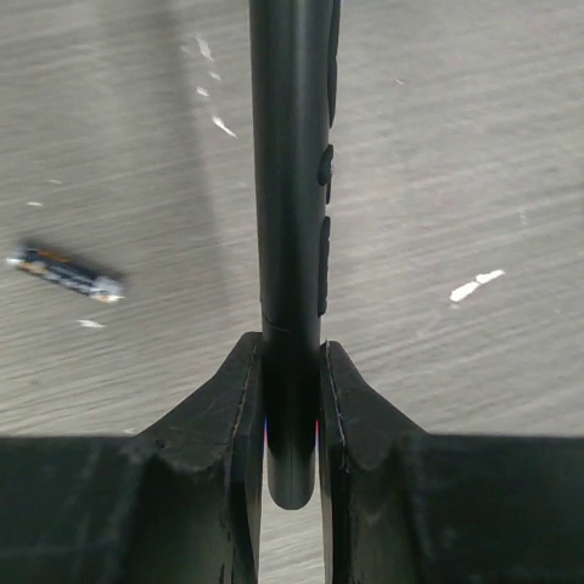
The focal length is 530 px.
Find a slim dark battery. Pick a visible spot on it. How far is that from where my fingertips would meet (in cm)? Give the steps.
Where the fingertips would meet: pixel (293, 353), depth ≈ 14.9 cm
Slim dark battery: pixel (41, 262), depth ≈ 19.7 cm
Ahead = object depth − fingertip depth = 19.7 − 14.9 = 4.8 cm
Right of the fingertips ≈ -9.6 cm
Down from the fingertips ≈ -2.9 cm
Straight-line distance = √(ahead² + right² + down²) = √(4.8² + (-9.6)² + (-2.9)²) = 11.1 cm
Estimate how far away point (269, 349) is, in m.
0.106
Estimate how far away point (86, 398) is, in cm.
22.2
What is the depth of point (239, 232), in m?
0.215
